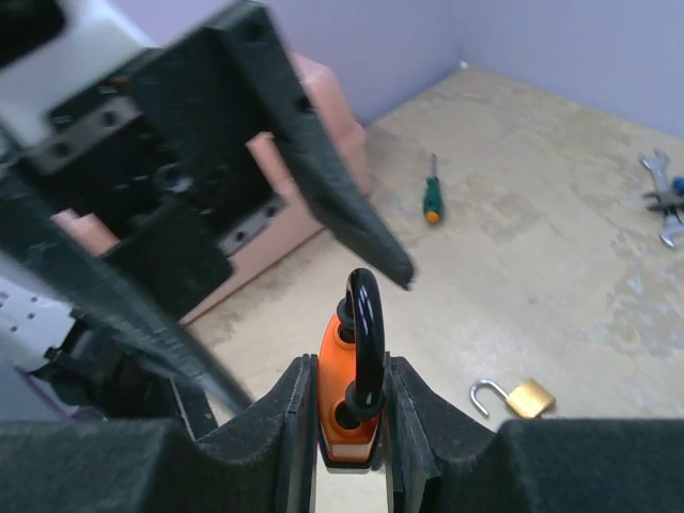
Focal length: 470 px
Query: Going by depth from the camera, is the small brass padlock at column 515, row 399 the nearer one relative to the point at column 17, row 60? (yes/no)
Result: No
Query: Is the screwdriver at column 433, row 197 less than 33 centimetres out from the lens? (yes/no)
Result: No
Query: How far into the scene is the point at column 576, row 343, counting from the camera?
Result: 47.0 centimetres
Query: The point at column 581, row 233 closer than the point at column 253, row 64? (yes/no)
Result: No
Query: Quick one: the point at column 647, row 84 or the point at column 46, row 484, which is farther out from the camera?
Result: The point at column 647, row 84
